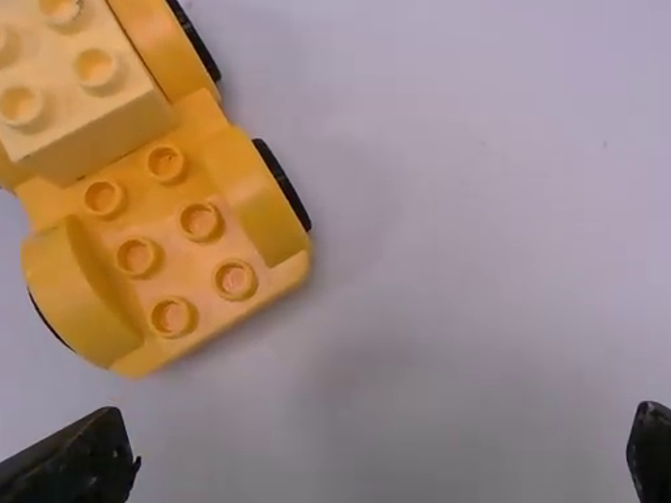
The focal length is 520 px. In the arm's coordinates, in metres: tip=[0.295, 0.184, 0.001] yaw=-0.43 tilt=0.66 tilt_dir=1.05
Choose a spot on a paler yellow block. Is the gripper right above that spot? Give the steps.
Paler yellow block: at (63, 72)
Spot straight below the gripper: (370, 411)
Gap right in the image ≈ -0.065 m
Gap up in the image ≈ 0.072 m
Image right, in the arm's axes = (cos(yaw), sin(yaw)) = (cos(-0.43), sin(-0.43)) = (0.909, -0.417)
Image up, in the arm's axes = (-sin(yaw), cos(yaw)) = (0.417, 0.909)
Move = gap right × image right + gap up × image up = -0.065 × (0.909, -0.417) + 0.072 × (0.417, 0.909) = (-0.029, 0.093) m
Target = tip + move = (0.295, 0.184) + (-0.029, 0.093) = (0.266, 0.277) m
Length of the move = √((-0.029)² + 0.093²) = 0.097 m
Lined up (within 0.02 m)? 0.097 ≥ 0.02, so no
